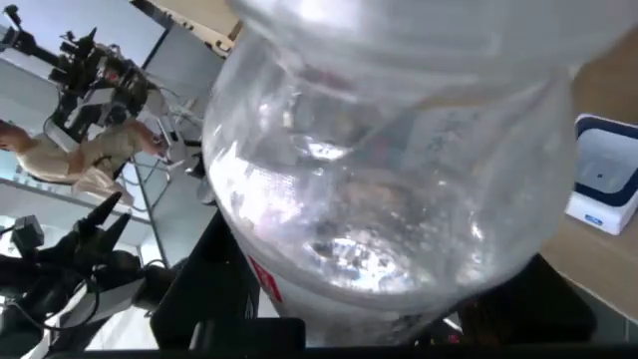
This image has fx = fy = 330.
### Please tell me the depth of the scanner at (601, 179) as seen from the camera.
16.3 in

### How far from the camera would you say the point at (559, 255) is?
17.6 in

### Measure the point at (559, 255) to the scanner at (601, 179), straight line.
4.5 in

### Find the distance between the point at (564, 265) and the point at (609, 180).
4.9 in

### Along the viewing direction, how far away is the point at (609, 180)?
16.0 in

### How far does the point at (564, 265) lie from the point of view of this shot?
17.3 in

